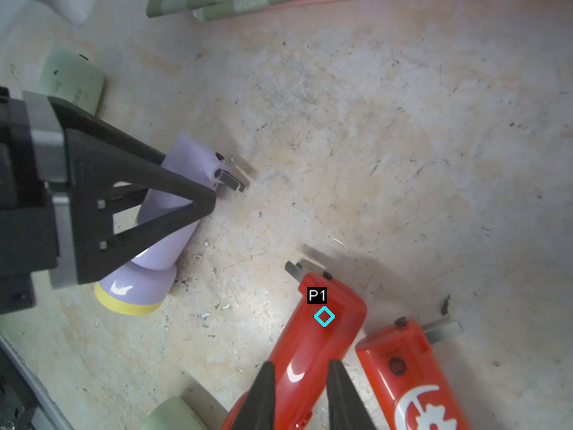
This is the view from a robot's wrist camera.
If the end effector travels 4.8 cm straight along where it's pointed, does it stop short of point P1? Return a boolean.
False

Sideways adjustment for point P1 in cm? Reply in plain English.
The off-center distance of point P1 from the gripper centerline is 1.0 cm right.

